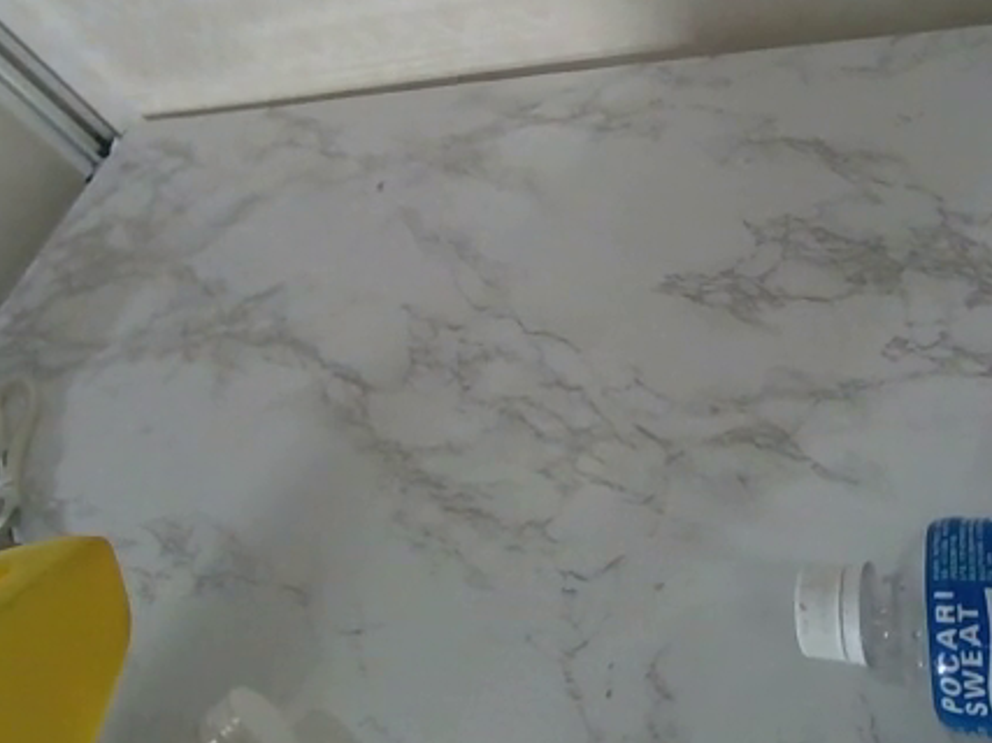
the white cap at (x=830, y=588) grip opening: 0.8 in
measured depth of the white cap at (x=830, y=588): 11.6 in
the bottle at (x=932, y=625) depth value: 10.5 in
